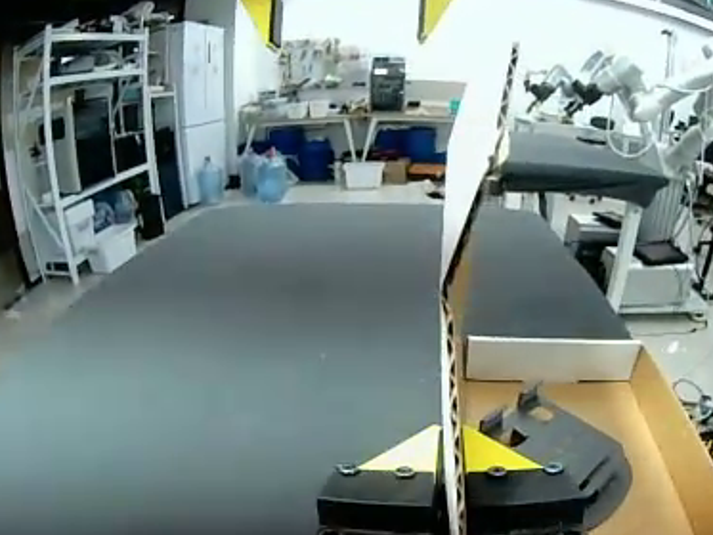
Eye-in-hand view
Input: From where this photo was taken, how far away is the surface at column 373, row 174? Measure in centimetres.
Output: ~410.2 cm
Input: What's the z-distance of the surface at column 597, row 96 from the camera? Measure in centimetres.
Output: ~120.2 cm
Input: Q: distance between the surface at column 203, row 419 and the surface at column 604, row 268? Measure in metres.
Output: ~1.906 m
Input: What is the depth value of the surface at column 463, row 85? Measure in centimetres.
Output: ~432.2 cm
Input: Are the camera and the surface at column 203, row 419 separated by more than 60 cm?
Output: no
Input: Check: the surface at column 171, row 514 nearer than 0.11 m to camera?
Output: no
